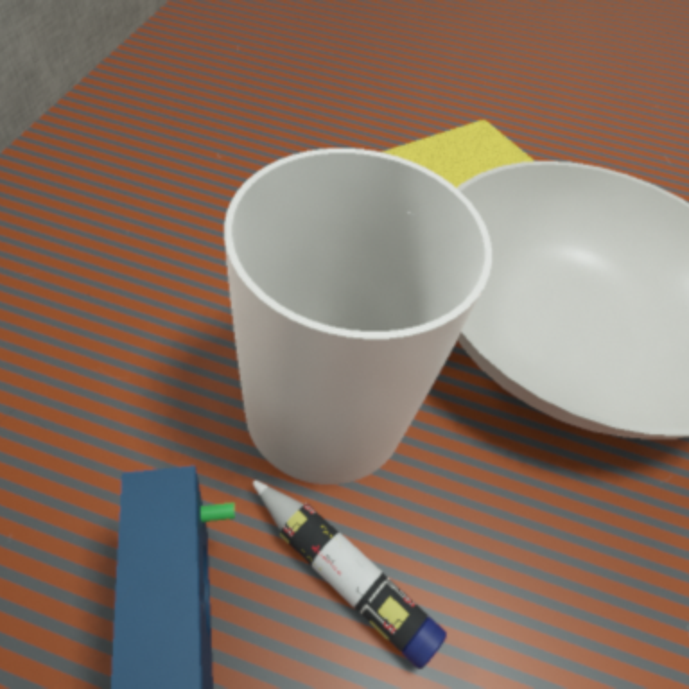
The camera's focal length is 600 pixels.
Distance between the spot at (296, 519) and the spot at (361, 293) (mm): 115 millimeters
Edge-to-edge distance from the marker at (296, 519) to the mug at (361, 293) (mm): 13 millimeters
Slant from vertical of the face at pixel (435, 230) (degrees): 2 deg
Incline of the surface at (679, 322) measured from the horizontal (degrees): 35 deg
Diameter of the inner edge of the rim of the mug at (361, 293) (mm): 92 millimeters
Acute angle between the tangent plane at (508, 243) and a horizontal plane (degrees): 36 deg
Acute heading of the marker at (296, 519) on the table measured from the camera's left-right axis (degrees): 41 deg
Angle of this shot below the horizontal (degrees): 53 deg
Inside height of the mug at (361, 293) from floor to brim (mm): 123 millimeters
